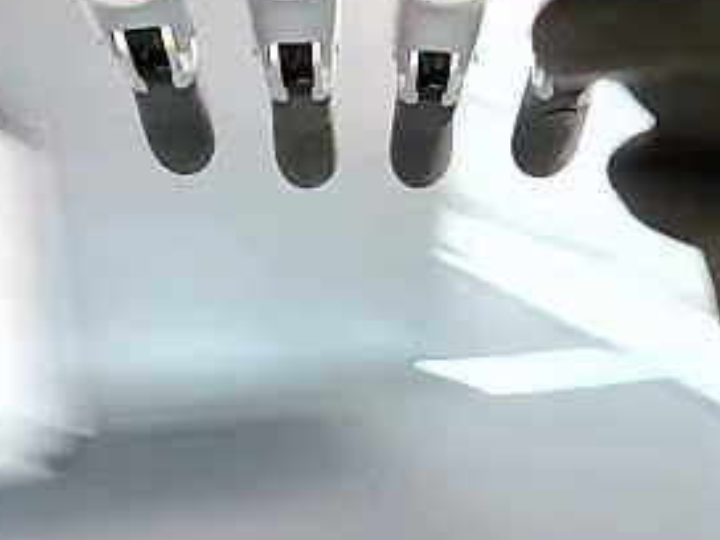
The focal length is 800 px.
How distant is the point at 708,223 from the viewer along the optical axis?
0.225ft

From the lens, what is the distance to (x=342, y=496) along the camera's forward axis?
3.750ft

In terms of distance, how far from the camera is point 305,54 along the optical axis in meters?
0.175

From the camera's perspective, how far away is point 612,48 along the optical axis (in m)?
0.068

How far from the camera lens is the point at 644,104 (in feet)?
0.241

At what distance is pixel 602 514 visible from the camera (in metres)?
1.086

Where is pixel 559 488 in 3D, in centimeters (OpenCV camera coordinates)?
(29.1, 31.8, 114.1)

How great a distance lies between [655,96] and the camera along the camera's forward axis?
71mm

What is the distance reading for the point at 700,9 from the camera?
0.192ft

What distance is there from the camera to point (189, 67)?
0.147 metres
